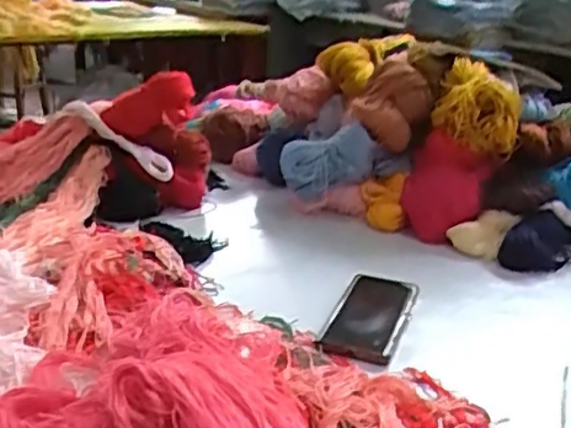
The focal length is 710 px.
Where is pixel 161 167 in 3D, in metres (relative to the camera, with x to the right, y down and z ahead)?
(-0.176, -0.066, 1.008)

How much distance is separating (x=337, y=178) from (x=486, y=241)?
0.220 m

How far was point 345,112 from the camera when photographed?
1.043 meters

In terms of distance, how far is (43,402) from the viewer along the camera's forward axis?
0.498 metres

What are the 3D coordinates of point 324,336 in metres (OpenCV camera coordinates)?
(0.039, 0.123, 0.712)

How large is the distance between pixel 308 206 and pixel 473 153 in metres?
0.242

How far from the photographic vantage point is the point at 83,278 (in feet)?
2.211

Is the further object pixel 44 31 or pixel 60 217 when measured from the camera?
pixel 44 31

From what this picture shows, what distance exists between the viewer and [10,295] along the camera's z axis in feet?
1.970

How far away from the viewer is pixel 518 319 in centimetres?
78.3

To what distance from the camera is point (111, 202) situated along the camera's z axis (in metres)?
0.951

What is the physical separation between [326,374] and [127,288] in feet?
0.706

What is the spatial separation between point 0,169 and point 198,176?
271 millimetres

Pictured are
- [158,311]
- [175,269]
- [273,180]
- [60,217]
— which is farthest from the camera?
[273,180]

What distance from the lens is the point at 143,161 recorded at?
39.83 inches

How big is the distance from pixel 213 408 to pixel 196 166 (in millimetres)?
656

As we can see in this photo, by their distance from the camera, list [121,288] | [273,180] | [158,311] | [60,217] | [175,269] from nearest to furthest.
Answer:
[158,311], [121,288], [175,269], [60,217], [273,180]

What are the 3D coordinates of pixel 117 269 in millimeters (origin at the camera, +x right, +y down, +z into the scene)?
(-166, 55, 700)

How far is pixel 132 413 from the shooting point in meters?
0.433

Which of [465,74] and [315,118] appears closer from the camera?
[465,74]

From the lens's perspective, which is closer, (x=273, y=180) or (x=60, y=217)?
(x=60, y=217)

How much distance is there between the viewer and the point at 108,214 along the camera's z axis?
966mm

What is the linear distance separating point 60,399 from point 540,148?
2.399ft
